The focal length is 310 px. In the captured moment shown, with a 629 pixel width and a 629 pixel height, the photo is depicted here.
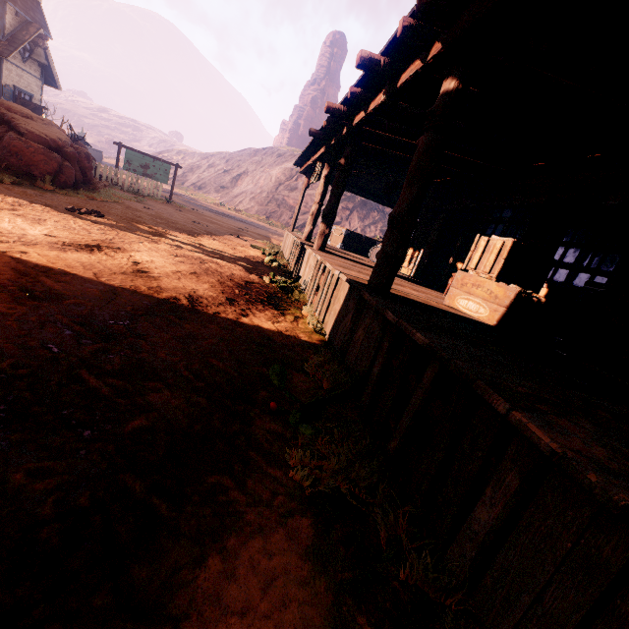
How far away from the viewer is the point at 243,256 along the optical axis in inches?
368

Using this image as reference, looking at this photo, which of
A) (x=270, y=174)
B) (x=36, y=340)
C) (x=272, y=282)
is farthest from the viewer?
(x=270, y=174)

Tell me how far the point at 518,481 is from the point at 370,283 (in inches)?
103

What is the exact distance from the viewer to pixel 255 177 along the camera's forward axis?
52.7m

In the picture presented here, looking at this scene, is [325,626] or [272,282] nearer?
[325,626]

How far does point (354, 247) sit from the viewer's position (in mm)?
13484

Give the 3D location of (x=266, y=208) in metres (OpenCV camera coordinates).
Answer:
(-6.75, -14.96, 44.53)

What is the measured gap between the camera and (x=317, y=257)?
240 inches

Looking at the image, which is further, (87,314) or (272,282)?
(272,282)

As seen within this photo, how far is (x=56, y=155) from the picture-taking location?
9.51 metres

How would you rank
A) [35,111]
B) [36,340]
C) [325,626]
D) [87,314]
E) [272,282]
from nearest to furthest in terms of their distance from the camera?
[325,626], [36,340], [87,314], [272,282], [35,111]

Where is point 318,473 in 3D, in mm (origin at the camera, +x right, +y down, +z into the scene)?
(28, 997, 1975)

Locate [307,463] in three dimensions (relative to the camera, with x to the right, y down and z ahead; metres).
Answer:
(-0.05, 0.97, 2.06)

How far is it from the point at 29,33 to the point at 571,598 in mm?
32892

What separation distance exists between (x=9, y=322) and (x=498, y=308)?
5285 millimetres

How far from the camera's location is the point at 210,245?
368 inches

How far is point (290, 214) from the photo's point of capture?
43.5m

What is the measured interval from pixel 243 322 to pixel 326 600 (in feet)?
10.5

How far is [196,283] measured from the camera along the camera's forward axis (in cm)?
516

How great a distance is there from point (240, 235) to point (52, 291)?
12058 millimetres

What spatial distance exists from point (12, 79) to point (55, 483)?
3110 centimetres

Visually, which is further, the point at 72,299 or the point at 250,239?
the point at 250,239

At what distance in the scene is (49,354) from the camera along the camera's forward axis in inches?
89.4
